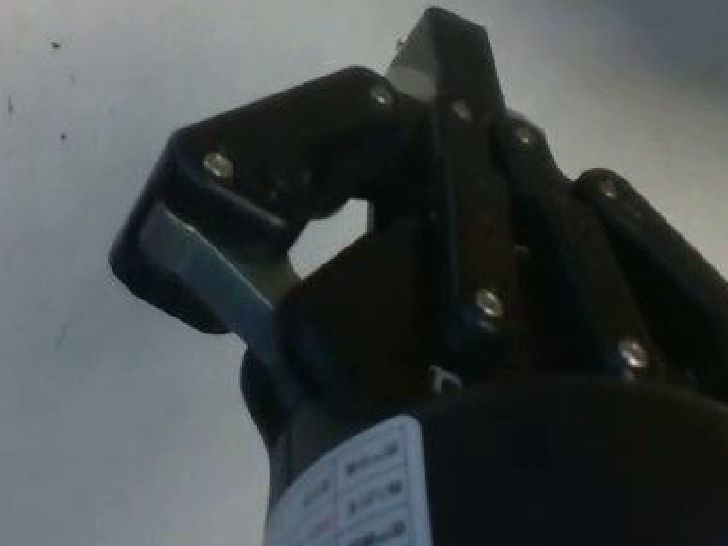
[INFO] the surface at (x=89, y=478) camera depth: 415 millimeters.
[INFO] camera-to-surface at (x=114, y=409) distance: 406 millimeters.
[INFO] depth at the surface at (x=193, y=12): 360 millimeters.
[INFO] 3D dist the surface at (x=225, y=439) to the surface at (x=193, y=12): 155 millimeters.
[INFO] the surface at (x=632, y=165) depth: 404 millimeters.
[INFO] the surface at (x=295, y=59) camera depth: 371 millimeters.
[INFO] farther object (the surface at (x=225, y=439) | the surface at (x=110, y=57)): The surface at (x=225, y=439).
